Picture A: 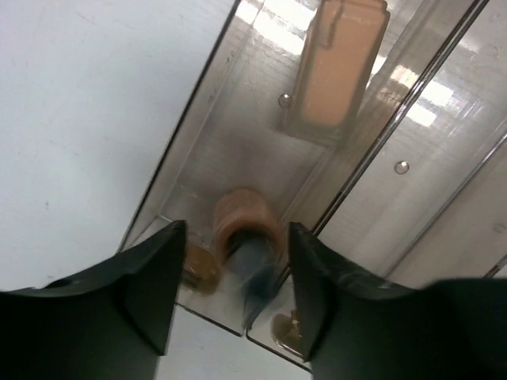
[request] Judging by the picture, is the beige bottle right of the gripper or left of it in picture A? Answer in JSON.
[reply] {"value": "right"}
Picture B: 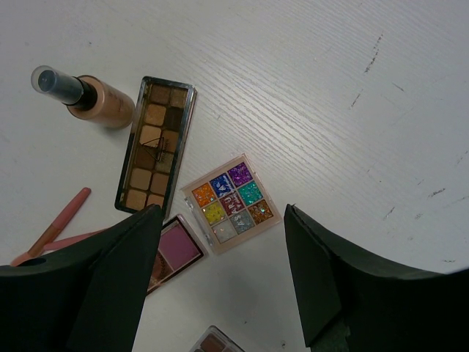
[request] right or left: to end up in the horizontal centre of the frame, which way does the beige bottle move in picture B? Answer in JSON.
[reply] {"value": "right"}
